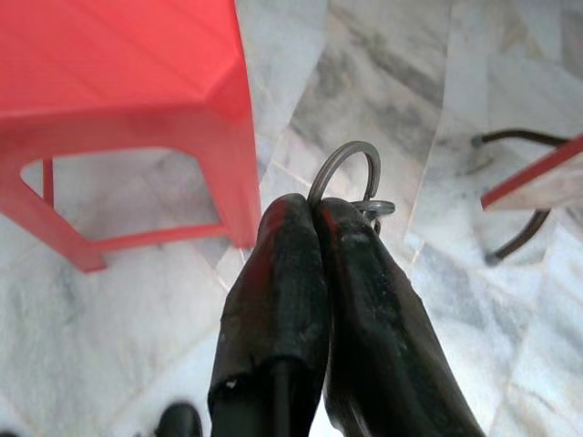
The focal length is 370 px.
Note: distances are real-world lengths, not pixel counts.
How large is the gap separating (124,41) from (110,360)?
1.698ft

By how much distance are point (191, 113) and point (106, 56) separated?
0.227 feet

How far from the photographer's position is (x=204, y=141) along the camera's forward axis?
298mm

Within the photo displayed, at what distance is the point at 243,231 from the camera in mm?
567

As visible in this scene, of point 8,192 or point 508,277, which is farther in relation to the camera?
point 508,277

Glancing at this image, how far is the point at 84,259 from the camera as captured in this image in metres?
0.552

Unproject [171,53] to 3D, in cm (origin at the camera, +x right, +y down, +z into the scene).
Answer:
(-8.5, -11.2, 25.8)

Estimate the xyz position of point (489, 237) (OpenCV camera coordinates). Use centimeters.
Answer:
(41.5, 5.5, 75.3)

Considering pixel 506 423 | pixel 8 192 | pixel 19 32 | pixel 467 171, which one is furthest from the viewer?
pixel 467 171

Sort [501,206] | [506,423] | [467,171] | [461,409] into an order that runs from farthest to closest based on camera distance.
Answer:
1. [467,171]
2. [506,423]
3. [501,206]
4. [461,409]

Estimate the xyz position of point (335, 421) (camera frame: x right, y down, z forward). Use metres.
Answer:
(0.008, 0.037, 0.063)

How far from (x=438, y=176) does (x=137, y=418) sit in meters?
0.710

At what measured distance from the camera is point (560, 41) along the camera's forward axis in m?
0.892

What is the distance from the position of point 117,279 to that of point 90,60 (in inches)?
17.91

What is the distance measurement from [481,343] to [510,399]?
105 mm

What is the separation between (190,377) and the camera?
0.591m

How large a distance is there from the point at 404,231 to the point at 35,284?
66.8 centimetres

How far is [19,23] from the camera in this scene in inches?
9.89

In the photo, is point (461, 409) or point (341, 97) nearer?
point (461, 409)

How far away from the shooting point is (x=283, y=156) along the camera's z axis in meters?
0.727

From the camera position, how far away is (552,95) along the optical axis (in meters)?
0.847

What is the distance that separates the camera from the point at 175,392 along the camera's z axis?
58.1 cm
